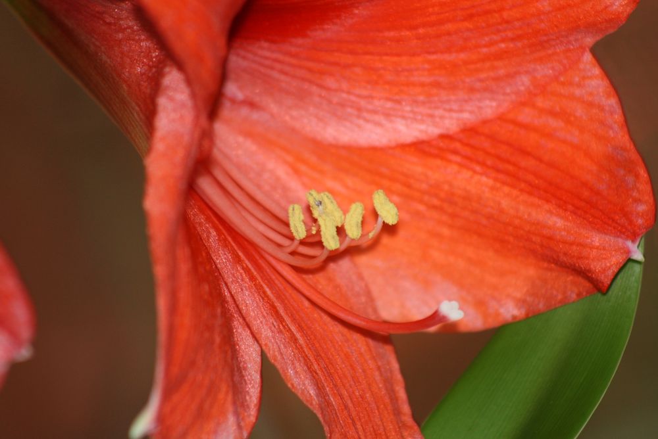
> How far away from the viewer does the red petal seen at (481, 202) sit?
25 centimeters.
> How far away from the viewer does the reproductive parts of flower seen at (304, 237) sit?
24 centimeters.
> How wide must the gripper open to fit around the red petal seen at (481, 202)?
About 5 centimeters.
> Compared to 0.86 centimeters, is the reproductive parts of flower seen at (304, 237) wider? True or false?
True.
